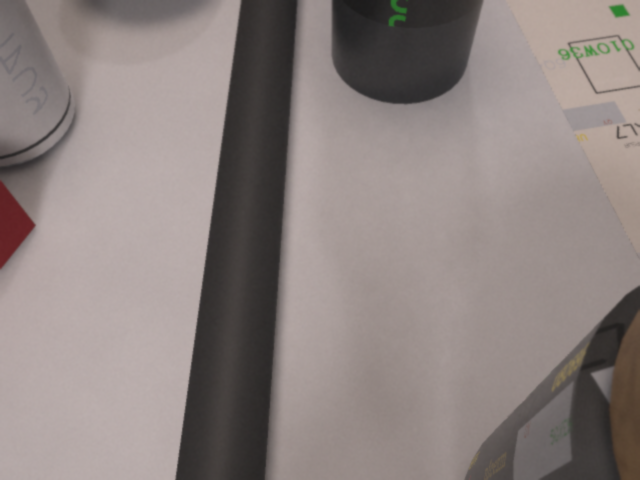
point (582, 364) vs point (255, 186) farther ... point (255, 186)
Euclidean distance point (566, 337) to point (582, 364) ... 116 mm
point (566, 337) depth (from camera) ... 207 mm
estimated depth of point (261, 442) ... 173 mm
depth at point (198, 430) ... 169 mm
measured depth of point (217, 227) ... 203 mm
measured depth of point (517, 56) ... 272 mm
